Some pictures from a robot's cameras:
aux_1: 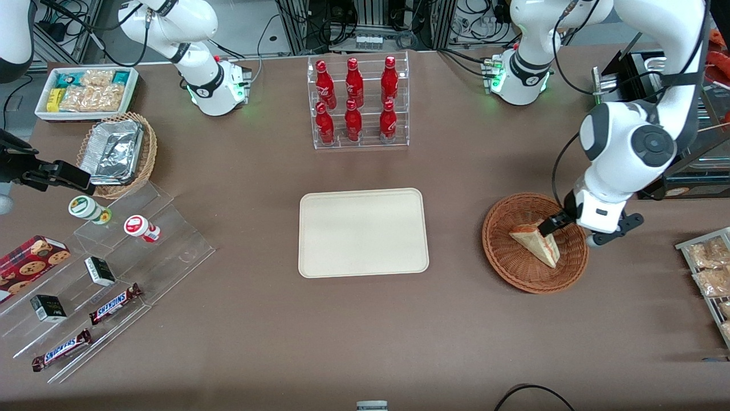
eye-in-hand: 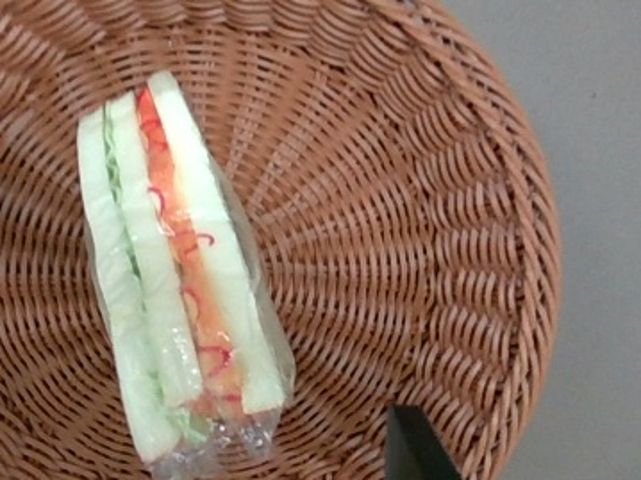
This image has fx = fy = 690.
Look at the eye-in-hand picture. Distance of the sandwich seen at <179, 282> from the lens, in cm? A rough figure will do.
Depth: 22 cm.
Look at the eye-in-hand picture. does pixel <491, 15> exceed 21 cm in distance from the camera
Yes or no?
Yes
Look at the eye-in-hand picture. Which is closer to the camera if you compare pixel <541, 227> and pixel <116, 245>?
Looks like pixel <116, 245>.
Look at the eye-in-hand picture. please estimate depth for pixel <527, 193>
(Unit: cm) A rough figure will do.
It's 28 cm away.
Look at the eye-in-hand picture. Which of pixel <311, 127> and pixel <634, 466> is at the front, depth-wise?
I'd say pixel <311, 127>.
